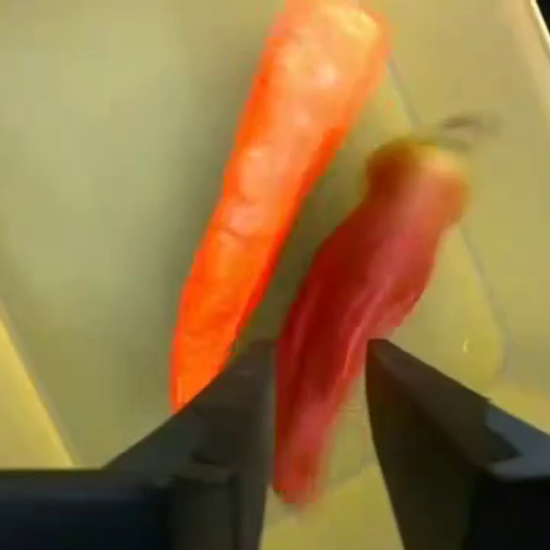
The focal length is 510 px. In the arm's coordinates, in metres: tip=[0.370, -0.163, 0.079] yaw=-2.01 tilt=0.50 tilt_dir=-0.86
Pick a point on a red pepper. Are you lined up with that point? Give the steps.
Red pepper: at (368, 277)
Spot straight below the gripper: (282, 353)
Gap right in the picture ≈ 0.026 m
Gap up in the picture ≈ 0.023 m
Picture right, in the arm's axes = (cos(yaw), sin(yaw)) = (cos(-2.01), sin(-2.01)) = (-0.425, -0.905)
Picture up, in the arm's axes = (-sin(yaw), cos(yaw)) = (0.905, -0.425)
Move = gap right × picture right + gap up × picture up = 0.026 × (-0.425, -0.905) + 0.023 × (0.905, -0.425) = (0.010, -0.033) m
Goal = tip + move = (0.370, -0.163) + (0.010, -0.033) = (0.380, -0.196) m
Length of the move = √(0.010² + (-0.033)²) = 0.034 m
Lined up (within 0.02 m)? 0.034 ≥ 0.02, so no
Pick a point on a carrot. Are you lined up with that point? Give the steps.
Carrot: at (326, 49)
Spot straight below the gripper: (282, 353)
Gap right in the picture ≈ 0.013 m
Gap up in the picture ≈ 0.095 m
Picture right, in the arm's axes = (cos(yaw), sin(yaw)) = (cos(-2.01), sin(-2.01)) = (-0.425, -0.905)
Picture up, in the arm's axes = (-sin(yaw), cos(yaw)) = (0.905, -0.425)
Move = gap right × picture right + gap up × picture up = 0.013 × (-0.425, -0.905) + 0.095 × (0.905, -0.425) = (0.080, -0.052) m
Goal = tip + move = (0.370, -0.163) + (0.080, -0.052) = (0.450, -0.215) m
Length of the move = √(0.080² + (-0.052)²) = 0.095 m
Lined up (within 0.02 m)? 0.095 ≥ 0.02, so no
